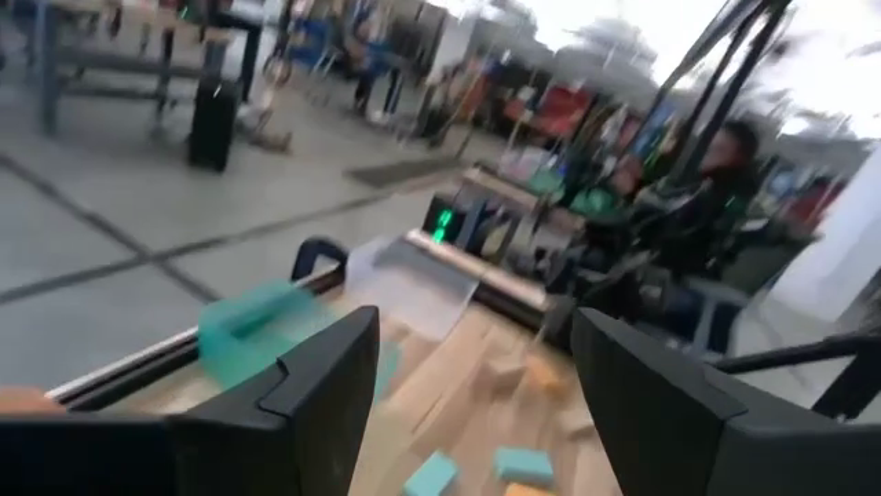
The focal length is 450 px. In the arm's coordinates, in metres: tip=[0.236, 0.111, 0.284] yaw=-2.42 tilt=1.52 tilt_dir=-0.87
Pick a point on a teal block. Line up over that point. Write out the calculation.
Teal block: pixel (521, 466)
Spot straight below the gripper: below the image
Error right in the image ≈ 0.174 m
Error up in the image ≈ 0.252 m
Image right, in the arm's axes = (cos(yaw), sin(yaw)) = (cos(-2.42), sin(-2.42)) = (-0.751, -0.661)
Image up, in the arm's axes = (-sin(yaw), cos(yaw)) = (0.661, -0.751)
Move = error right × image right + error up × image up = 0.174 × (-0.751, -0.661) + 0.252 × (0.661, -0.751) = (0.036, -0.304) m
New position = tip + move = (0.236, 0.111) + (0.036, -0.304) = (0.272, -0.193) m
Length of the move = √(0.036² + (-0.304)²) = 0.306 m
Lined up before moving (within 0.02 m)? 0.306 ≥ 0.02, so no
